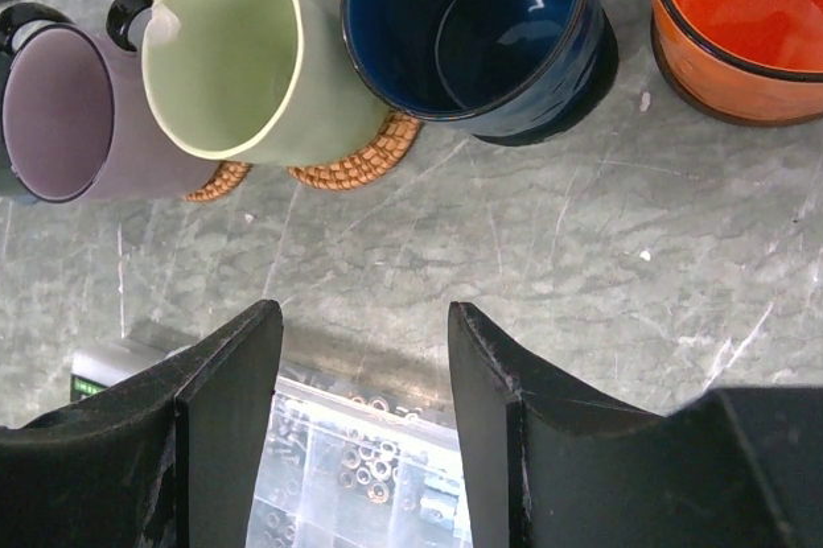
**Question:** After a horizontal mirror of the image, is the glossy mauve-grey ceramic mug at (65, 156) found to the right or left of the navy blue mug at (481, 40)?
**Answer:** right

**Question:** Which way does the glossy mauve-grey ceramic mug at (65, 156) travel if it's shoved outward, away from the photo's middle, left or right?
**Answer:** left

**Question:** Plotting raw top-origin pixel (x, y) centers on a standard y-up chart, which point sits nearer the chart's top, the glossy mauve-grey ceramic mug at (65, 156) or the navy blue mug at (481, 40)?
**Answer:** the glossy mauve-grey ceramic mug

